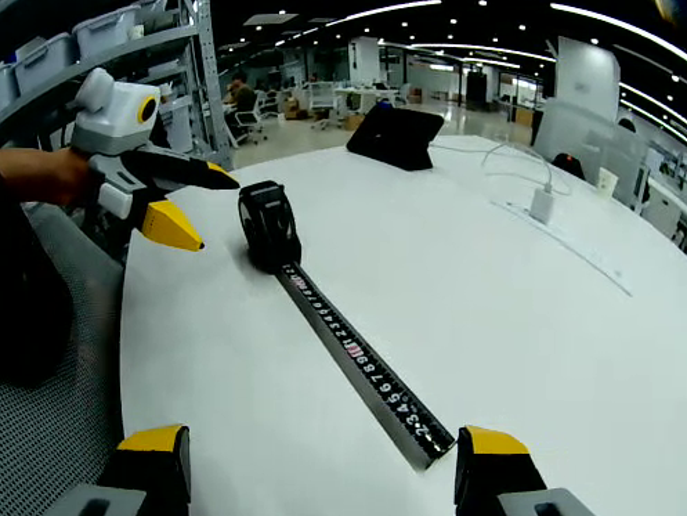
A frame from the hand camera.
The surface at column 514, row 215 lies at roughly forty-three centimetres from the camera.
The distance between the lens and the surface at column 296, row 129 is four hundred thirty-two centimetres.
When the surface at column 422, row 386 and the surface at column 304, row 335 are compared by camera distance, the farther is the surface at column 304, row 335.
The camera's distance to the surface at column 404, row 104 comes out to four hundred fifty-four centimetres.
